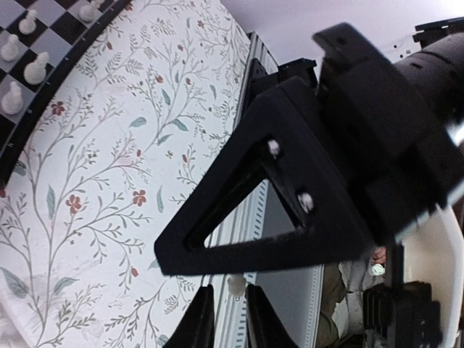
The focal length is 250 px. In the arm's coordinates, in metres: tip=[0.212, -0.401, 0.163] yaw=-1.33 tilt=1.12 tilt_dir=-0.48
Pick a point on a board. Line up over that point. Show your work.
Board: pixel (61, 34)
Going straight down, the gripper lands at: (86, 261)
Error right in the picture ~ -0.079 m
Error up in the picture ~ 0.195 m
Picture right, in the arm's axes = (cos(yaw), sin(yaw)) = (cos(-1.33), sin(-1.33)) = (0.238, -0.971)
Picture up, in the arm's axes = (-sin(yaw), cos(yaw)) = (0.971, 0.238)
Move = error right * picture right + error up * picture up = -0.079 * (0.238, -0.971) + 0.195 * (0.971, 0.238) = (0.171, 0.123) m
Target = tip + move = (0.212, -0.401) + (0.171, 0.123) = (0.383, -0.278) m
Distance to move = sqrt(0.171**2 + 0.123**2) = 0.211 m
Lined up to begin with (within 0.02 m)? 0.211 >= 0.02, so no
